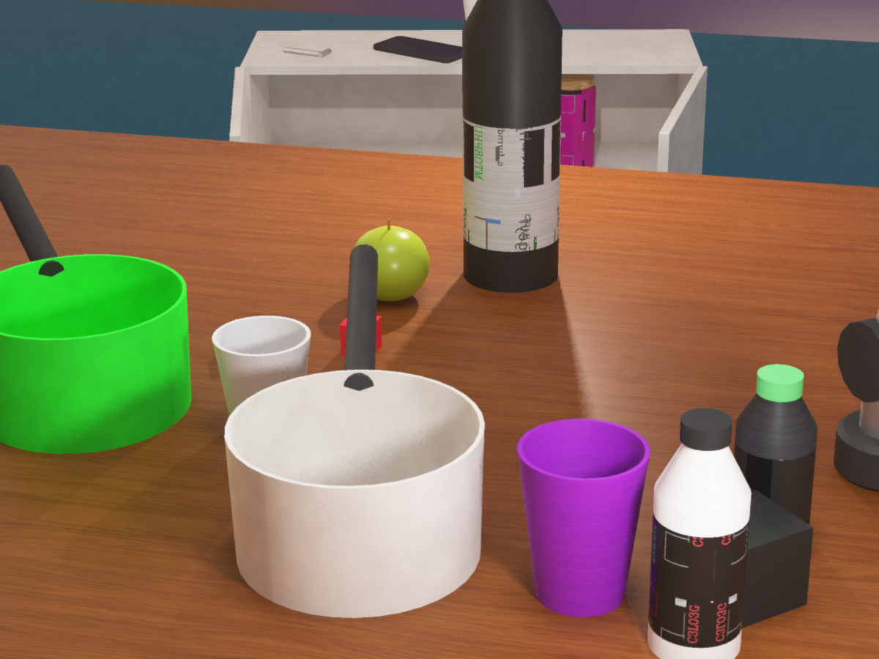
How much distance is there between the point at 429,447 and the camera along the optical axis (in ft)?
4.07

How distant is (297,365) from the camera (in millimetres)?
1320

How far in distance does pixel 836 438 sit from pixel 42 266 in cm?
63.9

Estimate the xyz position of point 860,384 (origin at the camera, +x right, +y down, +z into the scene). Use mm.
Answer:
(297, 39, 1251)

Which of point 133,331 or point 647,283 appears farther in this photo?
point 647,283

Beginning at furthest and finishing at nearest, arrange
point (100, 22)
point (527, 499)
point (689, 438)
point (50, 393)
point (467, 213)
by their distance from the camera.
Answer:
point (100, 22)
point (467, 213)
point (50, 393)
point (527, 499)
point (689, 438)

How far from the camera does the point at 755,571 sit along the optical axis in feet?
3.60

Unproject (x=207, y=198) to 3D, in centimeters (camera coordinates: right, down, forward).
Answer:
(-24.1, -13.6, 184.7)

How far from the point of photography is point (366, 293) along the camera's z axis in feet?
4.33

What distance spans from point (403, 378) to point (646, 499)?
0.638 ft

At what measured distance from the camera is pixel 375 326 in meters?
1.30

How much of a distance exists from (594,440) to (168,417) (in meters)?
0.38

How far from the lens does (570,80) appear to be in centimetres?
269.6

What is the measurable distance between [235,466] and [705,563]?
30.3 cm

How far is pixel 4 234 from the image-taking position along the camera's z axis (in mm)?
1757

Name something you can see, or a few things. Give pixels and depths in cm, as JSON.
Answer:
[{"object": "cup", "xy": [581, 511], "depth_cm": 108.1}]

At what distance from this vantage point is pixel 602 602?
3.674 feet

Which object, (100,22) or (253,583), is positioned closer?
(253,583)
